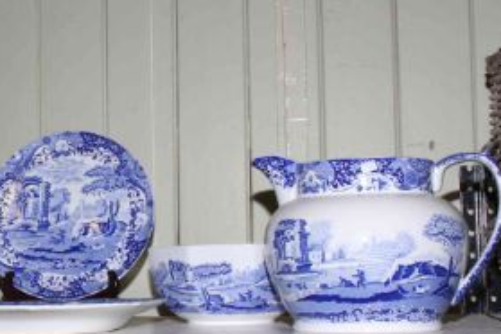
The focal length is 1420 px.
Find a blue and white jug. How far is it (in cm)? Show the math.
Position in the image: (370, 243)
Opposite edges: (266, 239), (496, 245)
Apparent size = √((496 − 266)² + (245 − 239)²) = 230 px
True size ≈ 31.7 cm
Distance = focal length × true size / apparent size = 1420 × 31.7 / 230 = 195.7 cm
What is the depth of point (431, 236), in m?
1.95
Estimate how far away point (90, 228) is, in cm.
232.0
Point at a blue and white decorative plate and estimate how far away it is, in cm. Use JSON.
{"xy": [67, 216], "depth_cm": 232.6}
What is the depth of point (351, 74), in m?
2.41
